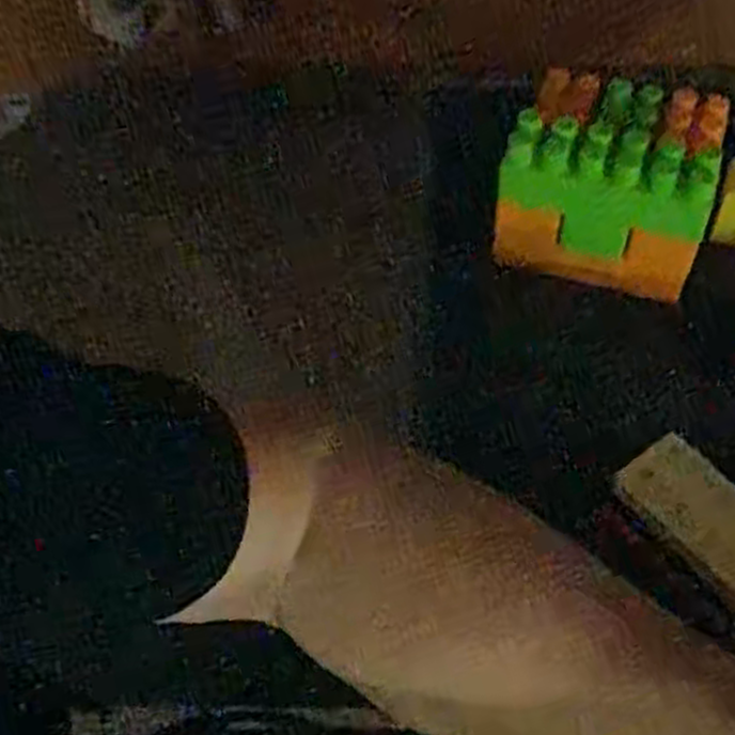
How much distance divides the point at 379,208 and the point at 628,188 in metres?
0.102

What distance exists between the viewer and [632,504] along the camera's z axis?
30.4 centimetres

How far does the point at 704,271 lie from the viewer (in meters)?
0.418

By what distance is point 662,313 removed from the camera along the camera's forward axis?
42.9cm

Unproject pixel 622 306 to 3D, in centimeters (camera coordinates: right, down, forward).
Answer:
(12.6, -3.0, 42.4)

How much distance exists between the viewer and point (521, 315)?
42.1 cm

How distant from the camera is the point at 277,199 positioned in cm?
33.7

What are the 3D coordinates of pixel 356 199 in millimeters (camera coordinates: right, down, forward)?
(-4, -66, 353)

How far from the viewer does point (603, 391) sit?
439 millimetres

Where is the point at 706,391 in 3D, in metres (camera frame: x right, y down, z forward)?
(0.175, 0.012, 0.435)

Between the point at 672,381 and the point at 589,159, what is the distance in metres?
0.137

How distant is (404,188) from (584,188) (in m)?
0.075

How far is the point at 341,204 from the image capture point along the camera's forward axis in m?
0.353

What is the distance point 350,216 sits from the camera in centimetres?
36.0

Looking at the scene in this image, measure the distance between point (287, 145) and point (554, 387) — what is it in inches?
7.74

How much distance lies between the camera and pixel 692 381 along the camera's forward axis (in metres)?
0.435
